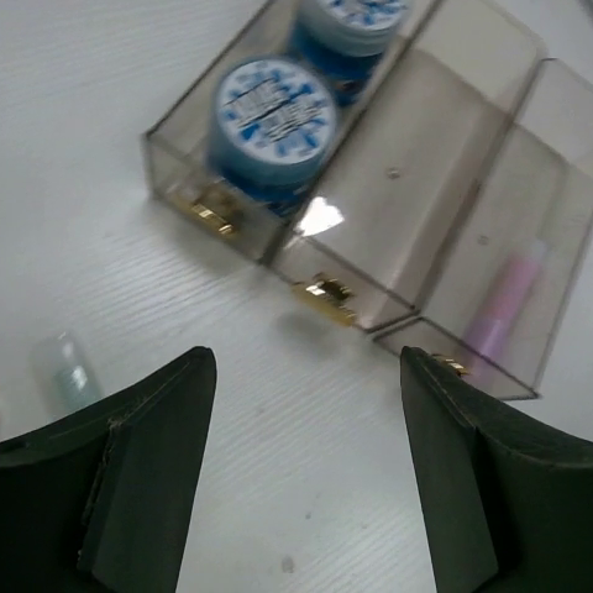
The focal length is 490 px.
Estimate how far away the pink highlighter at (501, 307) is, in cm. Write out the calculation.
Real size ≈ 2.1 cm
Opposite edges: (488, 301), (517, 315)
Apparent size = √((517 − 488)² + (315 − 301)²) = 32 px
Distance = focal length × real size / apparent size = 490 × 2.1 / 32 = 32.2 cm
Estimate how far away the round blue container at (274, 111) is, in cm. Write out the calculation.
Real size ≈ 6.1 cm
Opposite edges: (214, 97), (324, 159)
Apparent size = √((324 − 214)² + (159 − 97)²) = 126 px
Distance = focal length × real size / apparent size = 490 × 6.1 / 126 = 23.7 cm
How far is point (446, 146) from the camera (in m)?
0.359
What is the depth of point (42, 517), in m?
0.059
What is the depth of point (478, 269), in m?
0.342
